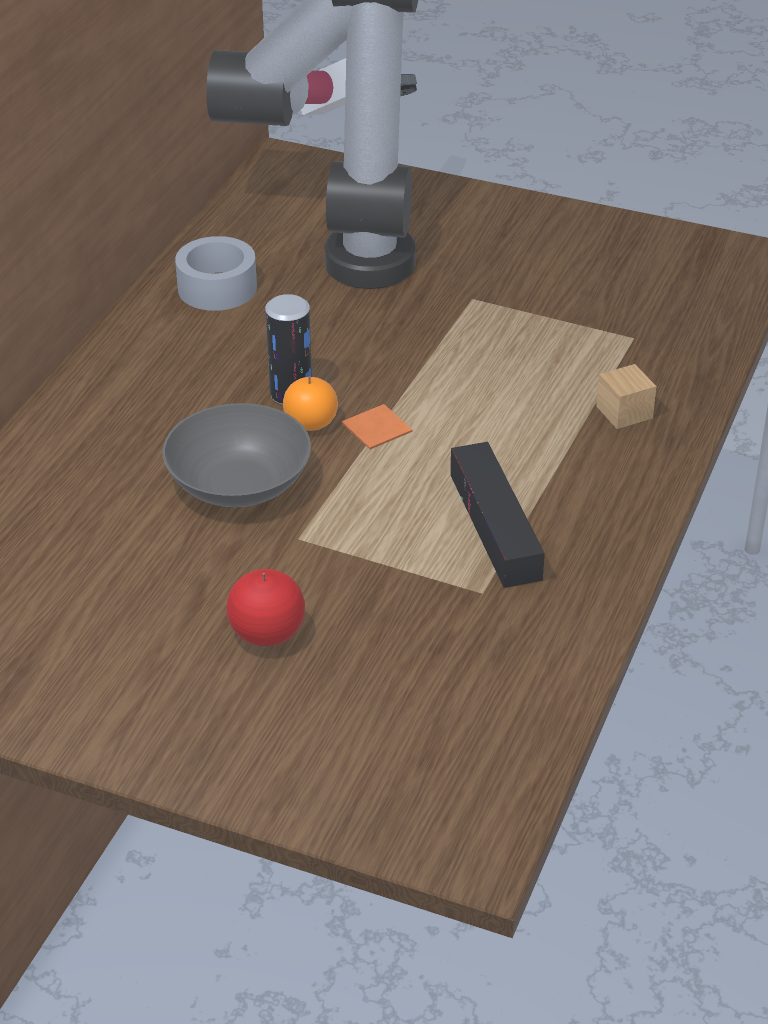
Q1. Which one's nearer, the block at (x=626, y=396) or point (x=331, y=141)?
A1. The block at (x=626, y=396)

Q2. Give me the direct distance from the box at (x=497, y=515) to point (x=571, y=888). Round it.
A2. ~96cm

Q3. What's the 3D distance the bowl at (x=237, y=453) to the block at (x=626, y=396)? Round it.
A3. ~47cm

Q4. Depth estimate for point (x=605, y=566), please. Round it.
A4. ~209cm

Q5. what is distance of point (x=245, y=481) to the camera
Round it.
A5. ~220cm

